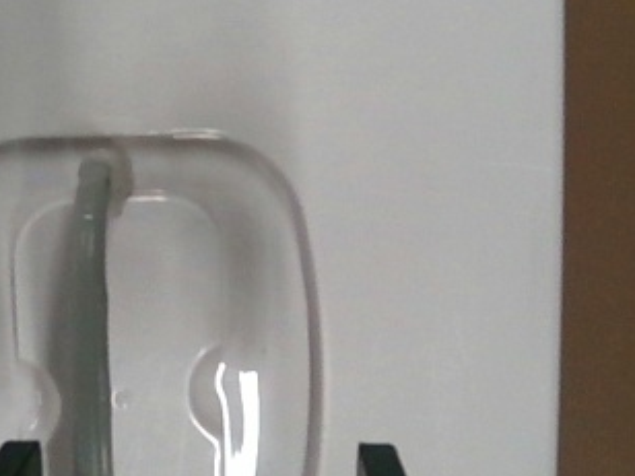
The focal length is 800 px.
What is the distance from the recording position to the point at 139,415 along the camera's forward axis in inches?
7.59

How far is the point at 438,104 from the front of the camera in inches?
7.98

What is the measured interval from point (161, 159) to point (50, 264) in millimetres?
35

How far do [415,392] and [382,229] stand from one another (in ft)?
0.15

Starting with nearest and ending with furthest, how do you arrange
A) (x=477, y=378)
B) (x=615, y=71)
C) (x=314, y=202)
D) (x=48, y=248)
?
(x=48, y=248) < (x=314, y=202) < (x=477, y=378) < (x=615, y=71)

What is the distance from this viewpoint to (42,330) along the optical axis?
0.18m

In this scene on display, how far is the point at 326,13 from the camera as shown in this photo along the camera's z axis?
18.9 centimetres

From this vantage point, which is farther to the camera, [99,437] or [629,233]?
[629,233]

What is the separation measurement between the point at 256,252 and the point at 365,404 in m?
0.05

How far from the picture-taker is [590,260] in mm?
391

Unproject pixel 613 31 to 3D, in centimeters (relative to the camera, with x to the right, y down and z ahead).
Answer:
(13.8, -9.7, 38.3)

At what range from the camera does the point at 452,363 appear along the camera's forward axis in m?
0.22

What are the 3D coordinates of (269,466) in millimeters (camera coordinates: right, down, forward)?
(-13, 58, 205)

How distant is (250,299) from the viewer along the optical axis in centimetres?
19.8

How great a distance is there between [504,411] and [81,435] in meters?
0.11

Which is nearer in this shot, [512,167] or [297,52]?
[297,52]

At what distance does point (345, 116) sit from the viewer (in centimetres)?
19.6
